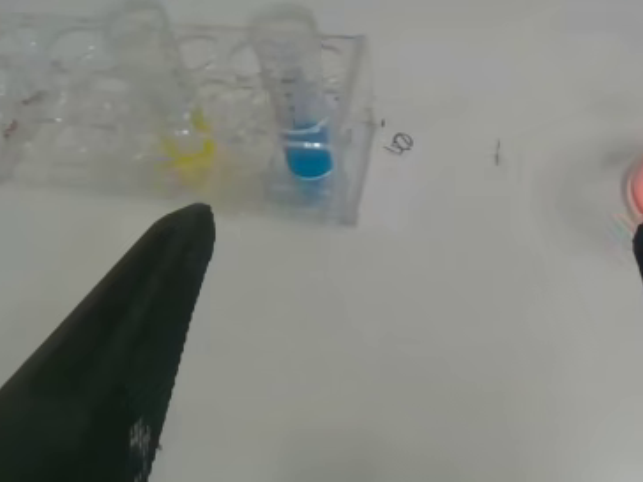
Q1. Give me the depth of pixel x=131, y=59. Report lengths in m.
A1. Approximately 0.291 m.

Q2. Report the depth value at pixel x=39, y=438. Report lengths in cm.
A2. It's about 7.2 cm away.

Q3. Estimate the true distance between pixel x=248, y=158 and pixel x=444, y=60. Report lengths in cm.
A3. roughly 16.5 cm

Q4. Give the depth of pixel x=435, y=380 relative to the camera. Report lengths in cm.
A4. I'd estimate 29.2 cm.

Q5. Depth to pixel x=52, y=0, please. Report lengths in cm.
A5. The depth is 50.6 cm.

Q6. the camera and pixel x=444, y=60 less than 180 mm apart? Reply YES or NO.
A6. NO

